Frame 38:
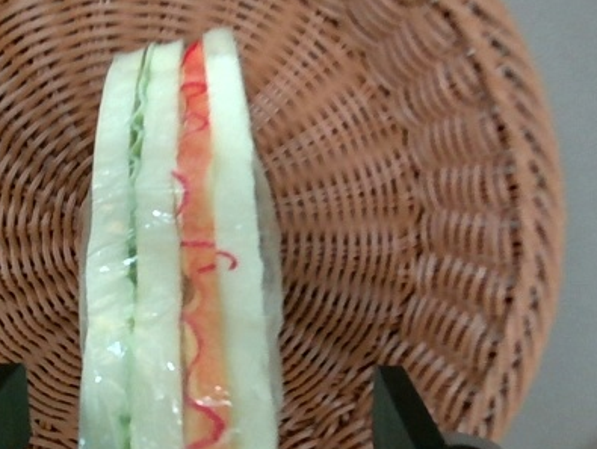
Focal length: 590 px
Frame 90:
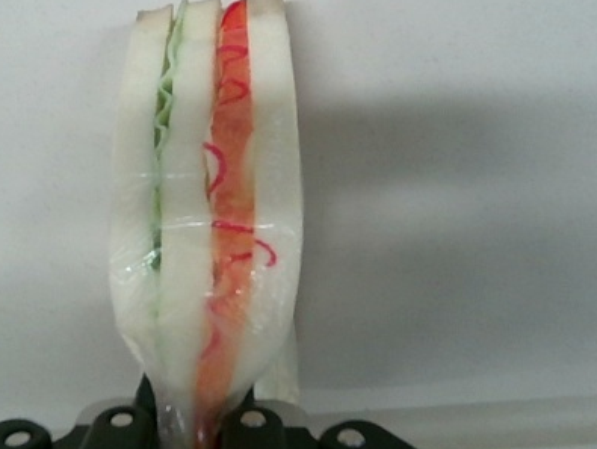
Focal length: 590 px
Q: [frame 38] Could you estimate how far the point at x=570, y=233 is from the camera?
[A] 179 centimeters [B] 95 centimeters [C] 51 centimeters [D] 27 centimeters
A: D
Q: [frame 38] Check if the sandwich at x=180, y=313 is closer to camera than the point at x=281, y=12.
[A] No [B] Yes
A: B
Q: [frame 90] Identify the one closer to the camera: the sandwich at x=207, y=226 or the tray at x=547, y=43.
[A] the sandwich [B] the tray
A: A
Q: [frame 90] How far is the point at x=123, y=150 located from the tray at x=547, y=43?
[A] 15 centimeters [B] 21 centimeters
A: A
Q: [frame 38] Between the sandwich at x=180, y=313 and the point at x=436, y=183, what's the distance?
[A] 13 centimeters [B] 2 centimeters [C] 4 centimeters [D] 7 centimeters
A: A
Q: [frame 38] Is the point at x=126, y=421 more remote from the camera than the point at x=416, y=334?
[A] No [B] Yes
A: A
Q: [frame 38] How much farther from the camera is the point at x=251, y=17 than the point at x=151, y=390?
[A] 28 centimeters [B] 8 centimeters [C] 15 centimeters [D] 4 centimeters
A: B
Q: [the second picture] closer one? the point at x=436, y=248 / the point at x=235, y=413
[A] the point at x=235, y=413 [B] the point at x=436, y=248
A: A
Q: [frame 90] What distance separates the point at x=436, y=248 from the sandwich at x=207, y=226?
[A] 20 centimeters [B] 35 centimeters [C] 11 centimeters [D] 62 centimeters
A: C
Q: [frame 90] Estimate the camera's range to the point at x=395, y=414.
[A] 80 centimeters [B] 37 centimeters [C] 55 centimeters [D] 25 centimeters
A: D
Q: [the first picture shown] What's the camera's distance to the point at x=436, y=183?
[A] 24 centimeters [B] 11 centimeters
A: A
